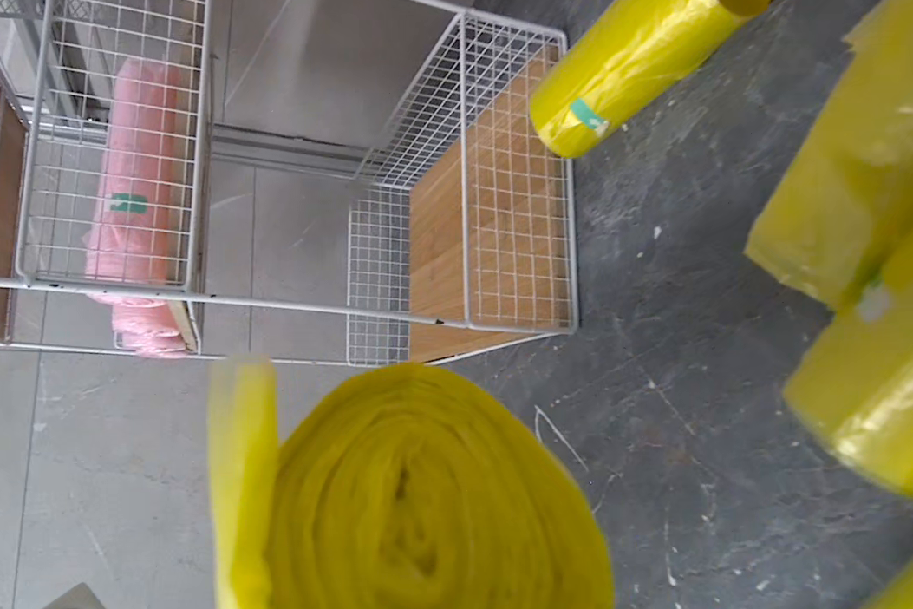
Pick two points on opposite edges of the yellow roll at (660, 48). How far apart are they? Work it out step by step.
Real size ≈ 5.0 cm
Endpoints: (613, 3), (688, 74)
Apparent size = sqrt((688 - 613)^2 + (74 - 3)^2) = 103 px
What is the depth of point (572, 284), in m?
0.39
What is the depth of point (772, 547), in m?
0.25
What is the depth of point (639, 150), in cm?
33.9
